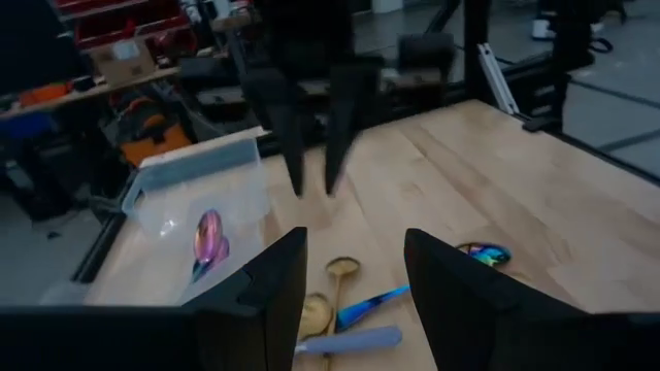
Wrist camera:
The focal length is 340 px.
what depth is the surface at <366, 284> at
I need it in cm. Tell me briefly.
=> The depth of the surface at <366, 284> is 36.4 cm.
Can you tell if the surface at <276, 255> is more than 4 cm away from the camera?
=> yes
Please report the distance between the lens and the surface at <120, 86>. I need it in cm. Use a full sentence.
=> The estimated depth of the surface at <120, 86> from the camera is 240.9 cm.
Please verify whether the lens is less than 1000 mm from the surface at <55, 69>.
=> no
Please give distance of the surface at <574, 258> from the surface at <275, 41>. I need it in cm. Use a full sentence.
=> In the real scene, the surface at <574, 258> and the surface at <275, 41> are separated by 35.2 cm, point to point.
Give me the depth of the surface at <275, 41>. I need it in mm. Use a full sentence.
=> The camera sees the surface at <275, 41> at a depth of 213 mm.
